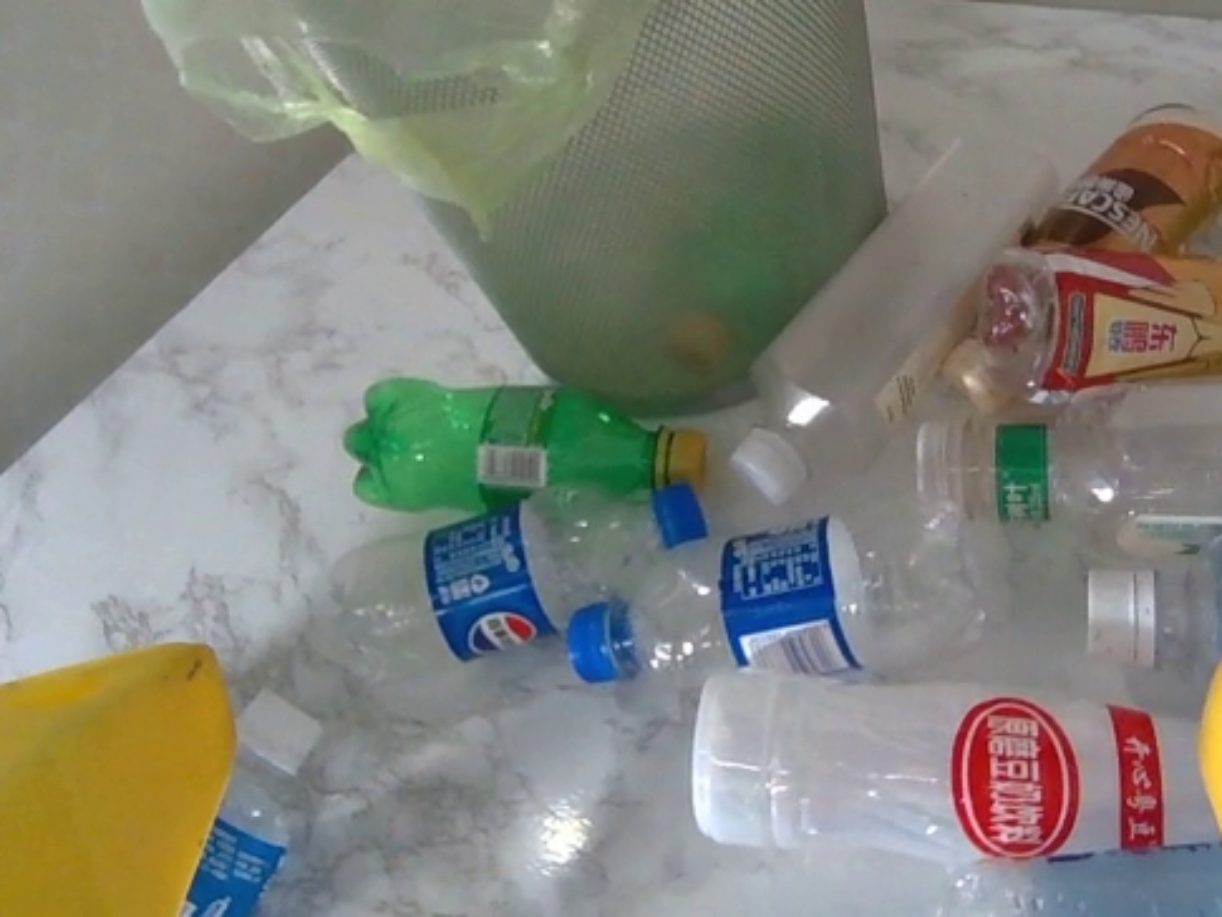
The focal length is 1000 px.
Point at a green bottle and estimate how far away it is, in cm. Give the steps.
Pixel: (439, 449)
Edge pixels: (346, 444), (704, 444)
Size in pixels = 704 - 346 = 358 px
Actual size: about 16.3 cm
Depth = focal length * actual size / size in pixels = 1000 * 16.3 / 358 = 45.5 cm
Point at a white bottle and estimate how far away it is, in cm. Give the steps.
Pixel: (865, 348)
Edge pixels: (836, 274), (943, 358)
Size in pixels = sqrt((943 - 836)^2 + (358 - 274)^2) = 136 px
Actual size: about 6.0 cm
Depth = focal length * actual size / size in pixels = 1000 * 6.0 / 136 = 44.1 cm
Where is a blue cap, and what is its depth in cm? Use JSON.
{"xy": [679, 515], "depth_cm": 41.2}
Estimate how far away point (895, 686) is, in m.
0.329
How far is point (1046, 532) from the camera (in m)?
0.380
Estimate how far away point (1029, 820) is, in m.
0.289
